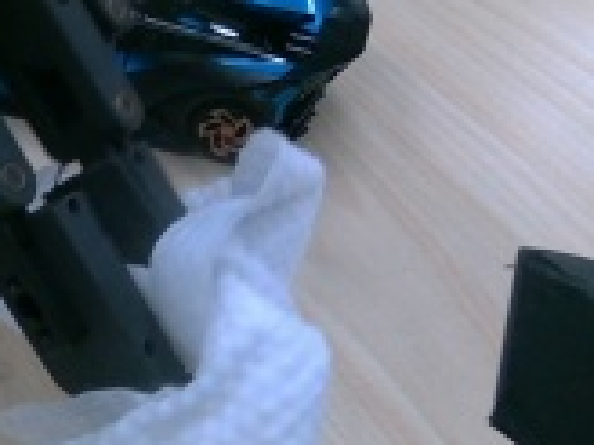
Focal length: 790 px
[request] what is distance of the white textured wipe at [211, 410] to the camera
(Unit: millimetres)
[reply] about 118 mm
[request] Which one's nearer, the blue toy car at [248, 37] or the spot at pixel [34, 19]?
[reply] the spot at pixel [34, 19]
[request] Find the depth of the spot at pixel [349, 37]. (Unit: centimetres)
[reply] about 23.8 cm
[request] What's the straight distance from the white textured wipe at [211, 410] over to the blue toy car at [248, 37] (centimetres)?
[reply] about 14.2 cm
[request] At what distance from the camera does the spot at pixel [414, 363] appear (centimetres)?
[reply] about 19.6 cm
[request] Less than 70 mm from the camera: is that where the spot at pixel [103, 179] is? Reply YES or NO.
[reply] NO
